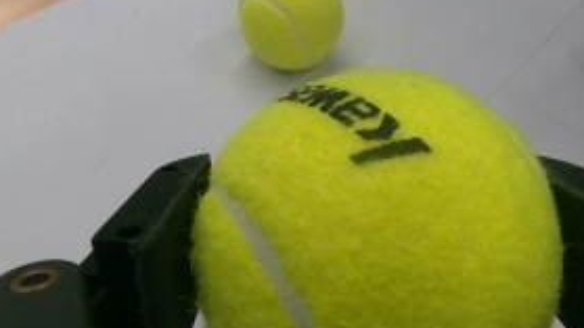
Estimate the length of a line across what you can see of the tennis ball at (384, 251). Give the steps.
Actual size ≈ 6.4 cm
Endpoints: (200, 284), (555, 222)
Apparent size = √((555 − 200)² + (284 − 222)²) = 360 px
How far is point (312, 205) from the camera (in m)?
0.071
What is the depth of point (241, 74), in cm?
30.6
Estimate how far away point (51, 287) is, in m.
0.071
